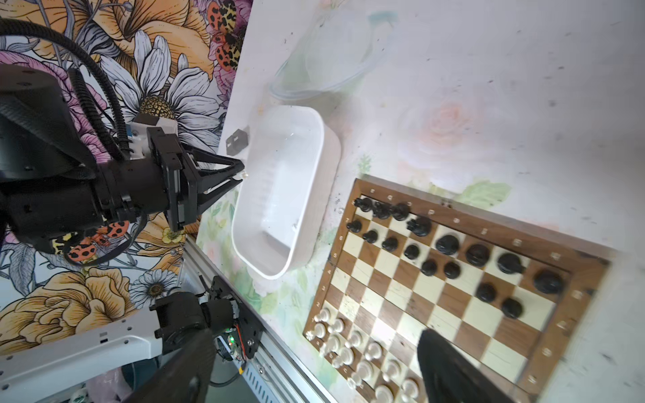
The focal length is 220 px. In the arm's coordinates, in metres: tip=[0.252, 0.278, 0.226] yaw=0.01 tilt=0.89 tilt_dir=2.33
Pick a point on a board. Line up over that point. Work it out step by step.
Board: pixel (419, 303)
Going straight down, the gripper lands at: (431, 282)
Offset right in the picture ≈ -0.014 m
Offset up in the picture ≈ -0.022 m
Picture right, in the arm's axes = (cos(yaw), sin(yaw)) = (cos(0.01), sin(0.01)) = (1.000, 0.010)
Picture up, in the arm's axes = (-sin(yaw), cos(yaw)) = (-0.010, 1.000)
Move = offset right × picture right + offset up × picture up = -0.014 × (1.000, 0.010) + (-0.022) × (-0.010, 1.000) = (-0.014, -0.022) m
New position = tip + move = (0.252, 0.278) + (-0.014, -0.022) = (0.238, 0.256) m
Length of the move = √((-0.014)² + (-0.022)²) = 0.026 m
Already lined up (within 0.02 m)? 0.026 ≥ 0.02, so no
